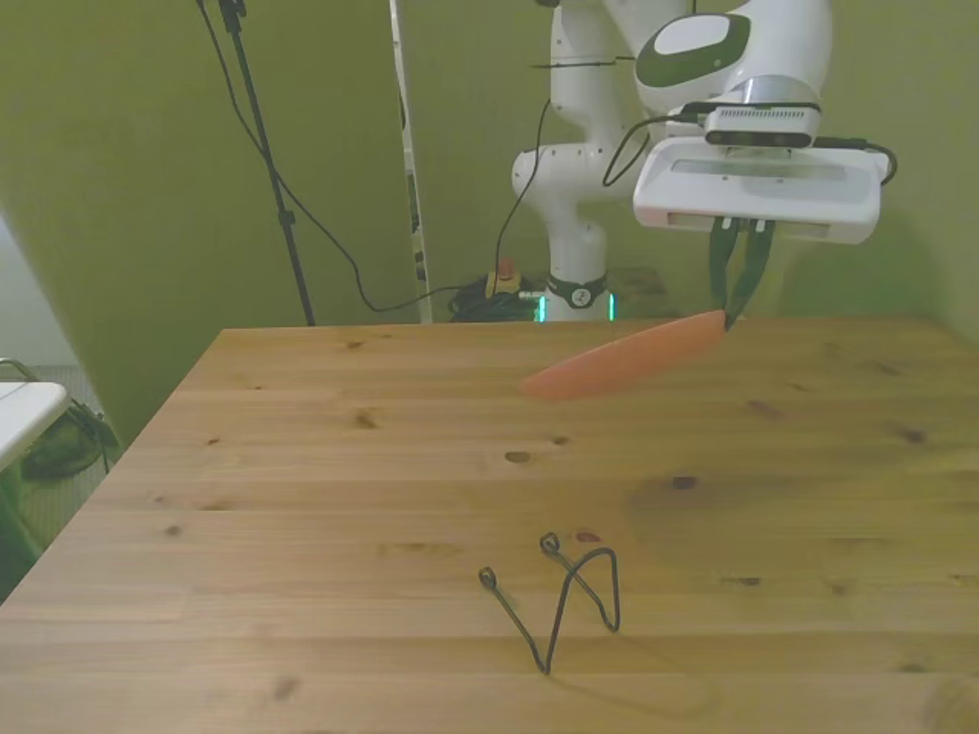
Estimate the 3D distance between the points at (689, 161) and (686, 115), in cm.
4.1
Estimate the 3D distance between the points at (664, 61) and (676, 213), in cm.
14.7
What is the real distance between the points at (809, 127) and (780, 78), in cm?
4.9
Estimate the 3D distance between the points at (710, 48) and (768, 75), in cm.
6.1
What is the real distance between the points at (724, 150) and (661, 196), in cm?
6.7
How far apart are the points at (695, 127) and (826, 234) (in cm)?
14.7
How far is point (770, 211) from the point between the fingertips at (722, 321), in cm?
10.0
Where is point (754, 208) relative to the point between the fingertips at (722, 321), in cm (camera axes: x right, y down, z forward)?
3.0, -9.6, 0.8
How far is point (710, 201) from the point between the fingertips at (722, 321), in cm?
10.9
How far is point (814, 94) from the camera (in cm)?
50.7
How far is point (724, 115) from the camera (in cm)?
51.7
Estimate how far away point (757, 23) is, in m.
0.538
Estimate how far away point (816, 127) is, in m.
0.508
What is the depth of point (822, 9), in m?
0.527
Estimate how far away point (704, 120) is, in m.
0.526
